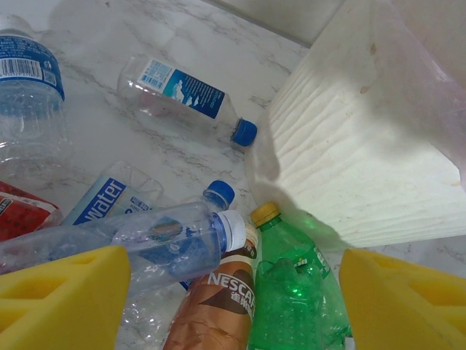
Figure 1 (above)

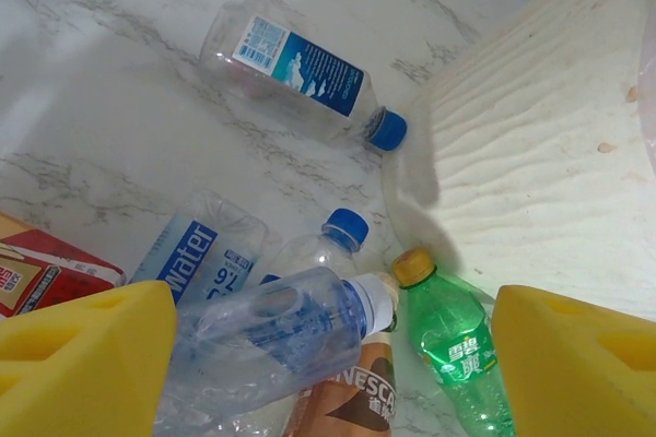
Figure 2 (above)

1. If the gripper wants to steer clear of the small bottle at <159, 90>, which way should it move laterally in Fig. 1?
Right
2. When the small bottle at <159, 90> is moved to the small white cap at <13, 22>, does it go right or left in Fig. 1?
Left
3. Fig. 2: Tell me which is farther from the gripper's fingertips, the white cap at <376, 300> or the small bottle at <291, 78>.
The small bottle
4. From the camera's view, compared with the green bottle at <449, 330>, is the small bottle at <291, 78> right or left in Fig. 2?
Left
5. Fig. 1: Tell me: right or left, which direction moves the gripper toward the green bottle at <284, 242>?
Right
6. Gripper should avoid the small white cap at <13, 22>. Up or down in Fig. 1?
Down
